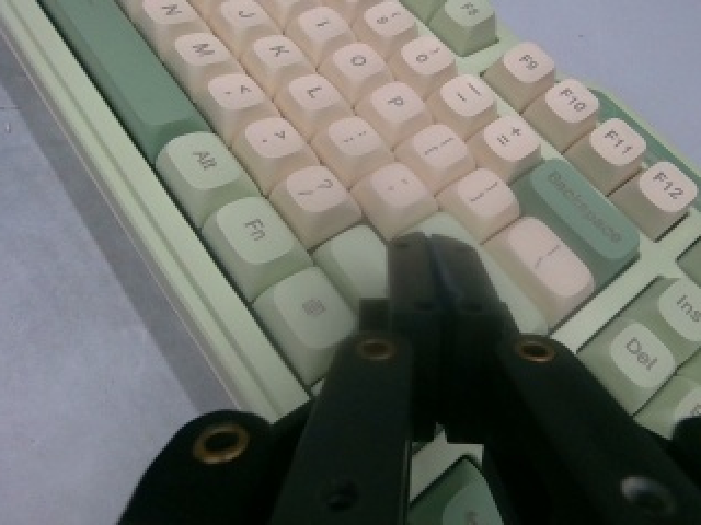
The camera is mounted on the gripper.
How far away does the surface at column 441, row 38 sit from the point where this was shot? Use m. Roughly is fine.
0.16 metres
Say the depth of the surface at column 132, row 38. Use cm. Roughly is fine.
14 centimetres
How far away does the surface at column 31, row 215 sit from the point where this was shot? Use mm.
137 millimetres
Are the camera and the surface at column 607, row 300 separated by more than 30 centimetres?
no
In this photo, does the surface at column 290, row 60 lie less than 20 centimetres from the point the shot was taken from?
yes
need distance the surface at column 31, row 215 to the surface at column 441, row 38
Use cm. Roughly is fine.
14 centimetres
